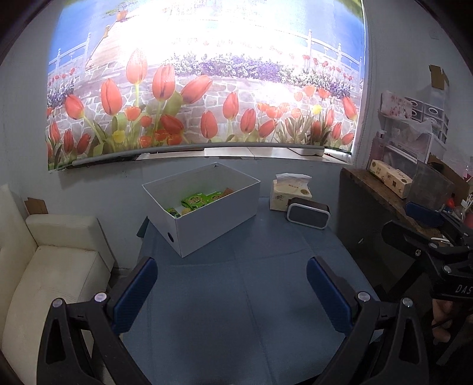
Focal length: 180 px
the small black speaker grip opening = 8.0 cm
the cream tissue box at (289, 186) vs the white box at (188, 233) nearer camera = The white box
dist the small black speaker at (303, 211) to the cream tissue box at (289, 186) = 10.6 cm
